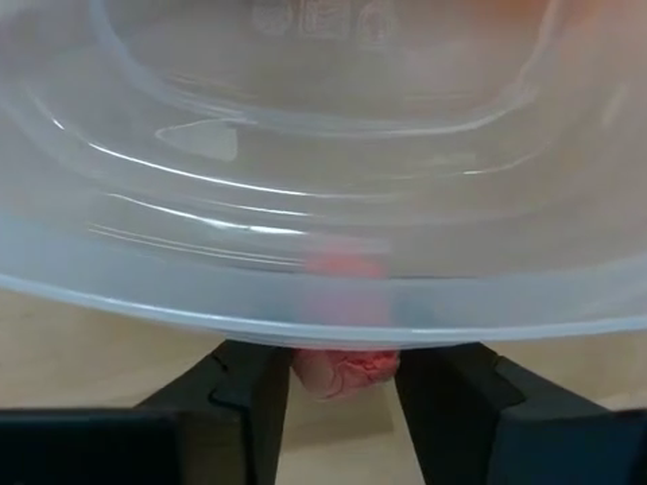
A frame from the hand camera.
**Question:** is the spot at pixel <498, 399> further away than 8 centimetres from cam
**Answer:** no

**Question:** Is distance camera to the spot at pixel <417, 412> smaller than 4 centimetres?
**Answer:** no

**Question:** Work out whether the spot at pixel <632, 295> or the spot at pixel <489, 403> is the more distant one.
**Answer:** the spot at pixel <632, 295>

